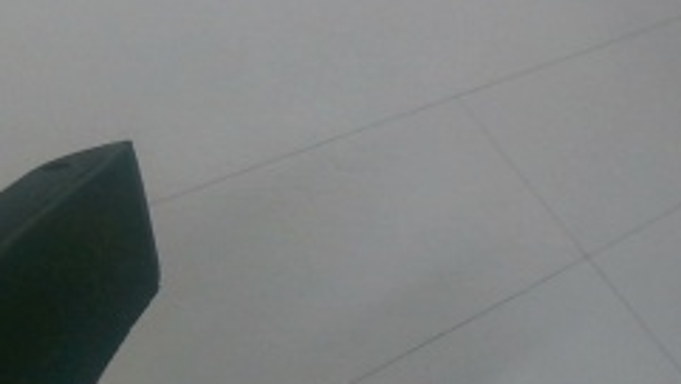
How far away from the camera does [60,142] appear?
0.247 meters

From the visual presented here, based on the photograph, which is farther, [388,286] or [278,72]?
[278,72]

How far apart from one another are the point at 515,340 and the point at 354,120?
11.3cm

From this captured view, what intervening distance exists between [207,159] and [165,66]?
56 millimetres

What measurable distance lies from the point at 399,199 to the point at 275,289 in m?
0.060

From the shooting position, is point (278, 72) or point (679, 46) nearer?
point (278, 72)

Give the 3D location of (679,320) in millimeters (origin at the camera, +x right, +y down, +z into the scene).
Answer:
(124, 47, 209)

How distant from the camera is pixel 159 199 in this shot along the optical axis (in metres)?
0.234

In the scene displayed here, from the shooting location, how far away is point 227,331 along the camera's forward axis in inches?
8.00

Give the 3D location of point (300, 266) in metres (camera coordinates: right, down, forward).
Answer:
(-0.013, 0.026, 0.218)

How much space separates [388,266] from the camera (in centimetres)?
21.9

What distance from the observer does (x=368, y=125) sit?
0.852ft

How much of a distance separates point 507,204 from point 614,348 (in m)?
0.068

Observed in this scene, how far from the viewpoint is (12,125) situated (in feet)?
0.825

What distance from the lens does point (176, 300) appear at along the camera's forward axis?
209 mm

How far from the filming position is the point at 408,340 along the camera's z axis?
0.665 feet

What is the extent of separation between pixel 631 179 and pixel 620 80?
0.202 ft

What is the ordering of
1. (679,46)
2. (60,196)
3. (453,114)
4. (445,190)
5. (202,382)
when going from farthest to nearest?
(679,46) > (453,114) > (445,190) > (202,382) > (60,196)

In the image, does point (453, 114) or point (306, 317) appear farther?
point (453, 114)

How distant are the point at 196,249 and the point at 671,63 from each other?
24.2 centimetres

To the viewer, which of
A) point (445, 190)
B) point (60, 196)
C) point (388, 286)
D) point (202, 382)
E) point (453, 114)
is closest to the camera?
point (60, 196)

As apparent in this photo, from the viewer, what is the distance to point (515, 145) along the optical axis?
0.257 m

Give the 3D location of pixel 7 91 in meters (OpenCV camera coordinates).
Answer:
(-0.130, -0.039, 0.262)
